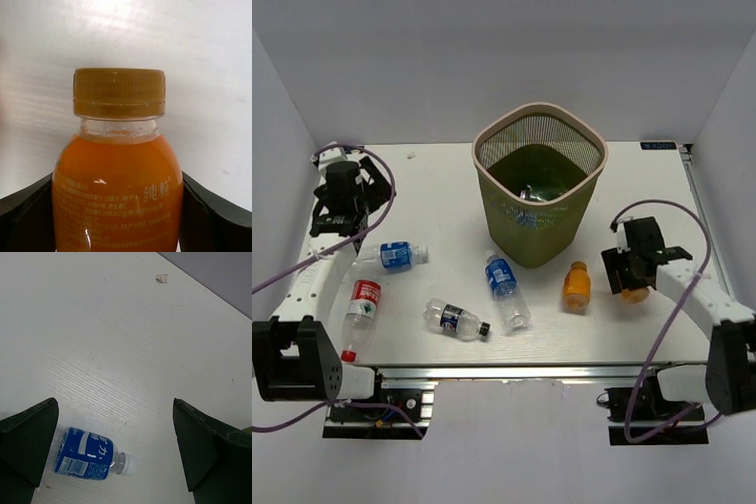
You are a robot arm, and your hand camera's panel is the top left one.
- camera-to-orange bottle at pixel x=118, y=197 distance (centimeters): 8.7
